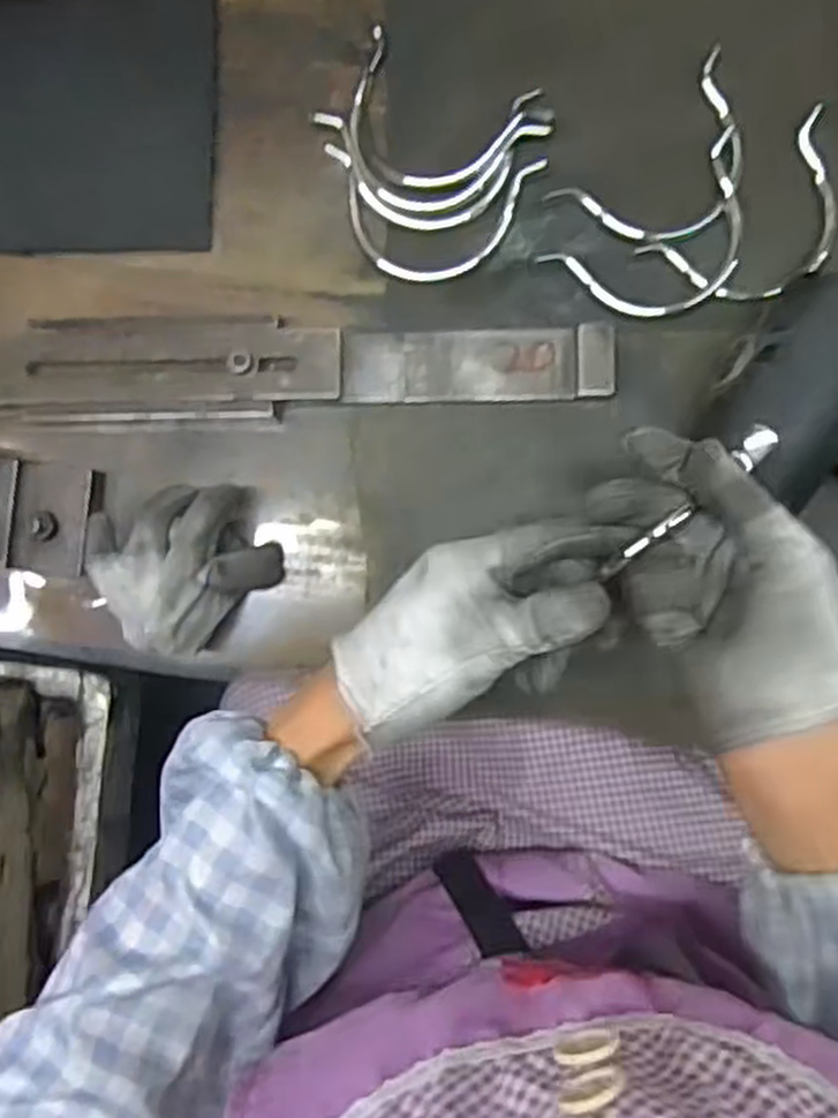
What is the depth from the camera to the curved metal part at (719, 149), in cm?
50.1
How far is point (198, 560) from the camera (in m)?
0.467
